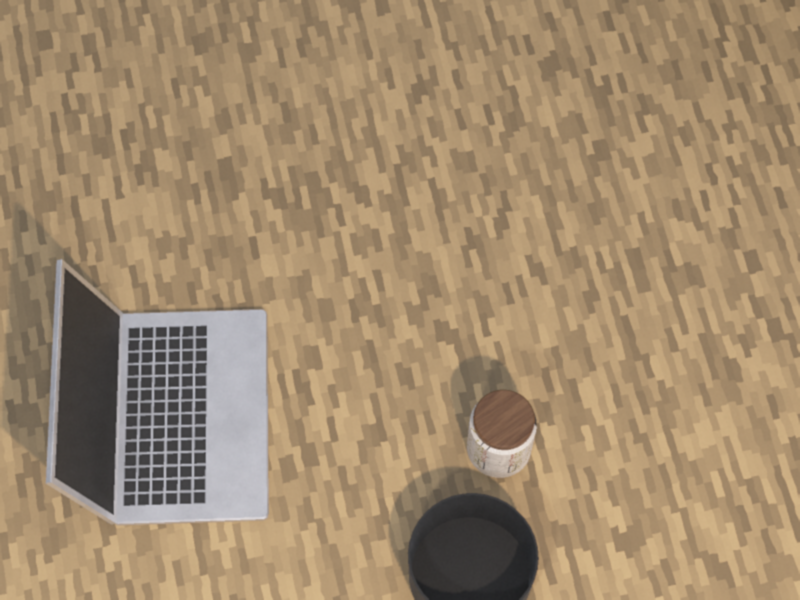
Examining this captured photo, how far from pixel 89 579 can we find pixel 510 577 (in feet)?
1.853

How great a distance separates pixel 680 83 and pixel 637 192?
0.203 meters

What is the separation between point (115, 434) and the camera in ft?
7.853

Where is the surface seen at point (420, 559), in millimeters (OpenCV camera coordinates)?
(28, 350, 2345)

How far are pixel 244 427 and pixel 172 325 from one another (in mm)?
188

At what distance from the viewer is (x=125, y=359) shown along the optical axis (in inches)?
96.52

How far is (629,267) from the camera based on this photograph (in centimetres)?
253.0

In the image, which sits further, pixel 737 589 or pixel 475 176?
pixel 475 176

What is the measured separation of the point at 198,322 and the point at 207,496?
10.21 inches

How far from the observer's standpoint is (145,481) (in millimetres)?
2377

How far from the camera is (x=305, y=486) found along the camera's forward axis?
2.390 metres

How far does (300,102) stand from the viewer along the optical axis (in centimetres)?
264.0

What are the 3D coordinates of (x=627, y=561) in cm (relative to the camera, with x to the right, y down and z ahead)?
(30.7, 35.3, 235.0)

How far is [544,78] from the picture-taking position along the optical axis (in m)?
2.660

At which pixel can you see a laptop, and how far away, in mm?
[157, 410], 2420 mm

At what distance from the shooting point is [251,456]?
7.855 feet

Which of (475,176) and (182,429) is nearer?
(182,429)
